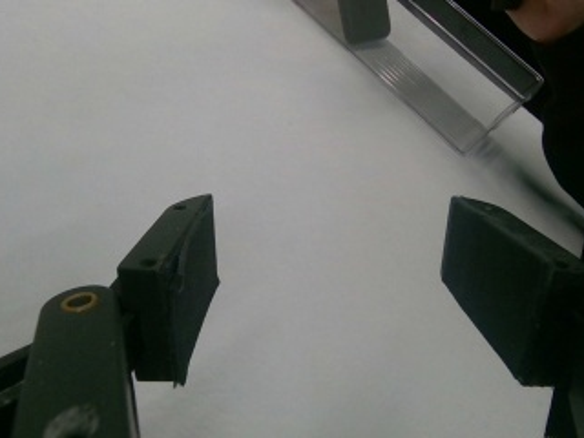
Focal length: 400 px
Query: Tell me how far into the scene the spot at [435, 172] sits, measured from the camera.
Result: 34.2 cm
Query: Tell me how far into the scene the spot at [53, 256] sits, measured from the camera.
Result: 16.6 cm
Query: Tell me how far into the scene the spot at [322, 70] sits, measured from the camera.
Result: 35.8 cm
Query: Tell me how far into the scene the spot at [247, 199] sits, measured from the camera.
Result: 23.1 cm
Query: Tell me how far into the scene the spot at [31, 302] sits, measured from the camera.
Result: 15.2 cm
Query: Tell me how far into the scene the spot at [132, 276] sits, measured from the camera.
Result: 7.0 cm
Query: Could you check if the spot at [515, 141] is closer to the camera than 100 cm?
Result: Yes
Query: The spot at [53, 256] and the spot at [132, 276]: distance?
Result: 12.0 cm
